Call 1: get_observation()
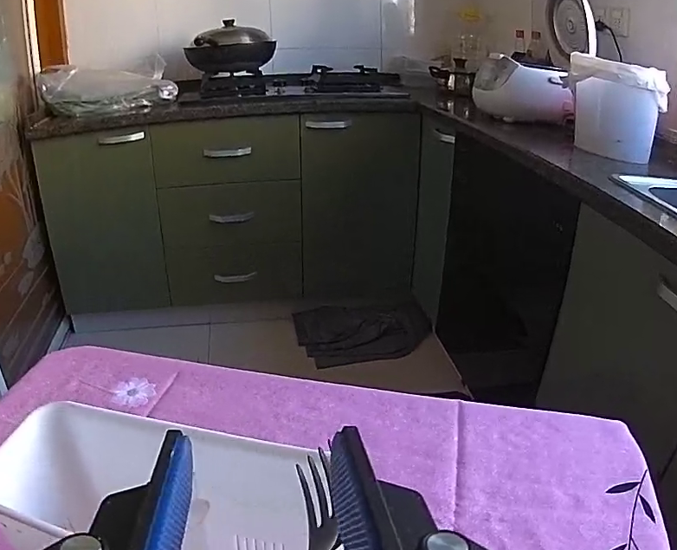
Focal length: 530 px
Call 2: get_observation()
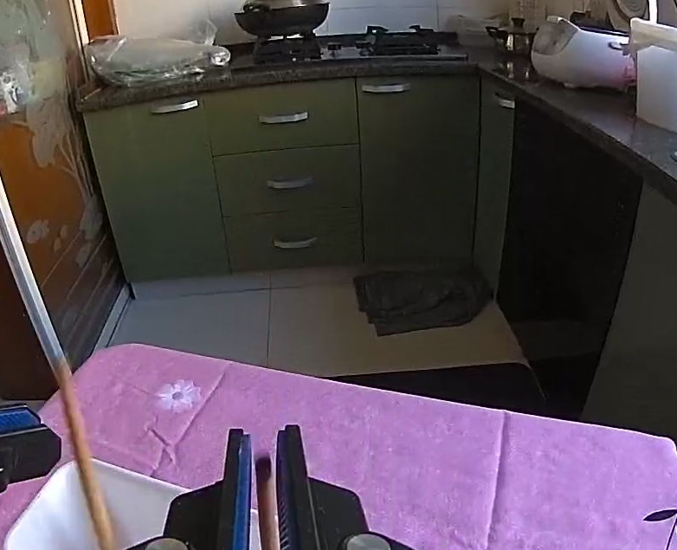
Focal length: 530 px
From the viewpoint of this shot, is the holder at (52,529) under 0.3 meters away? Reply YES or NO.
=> YES
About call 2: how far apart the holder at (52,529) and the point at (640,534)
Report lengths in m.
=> ~0.39 meters
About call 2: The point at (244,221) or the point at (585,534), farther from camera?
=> The point at (244,221)
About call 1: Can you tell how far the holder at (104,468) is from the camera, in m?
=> ~0.21 meters
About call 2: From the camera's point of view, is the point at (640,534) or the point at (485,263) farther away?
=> The point at (485,263)
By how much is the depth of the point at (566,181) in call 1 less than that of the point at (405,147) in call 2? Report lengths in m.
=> 0.77 meters
